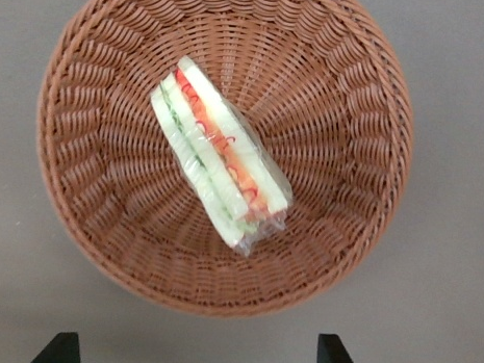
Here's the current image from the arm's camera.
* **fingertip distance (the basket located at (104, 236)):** 22 cm
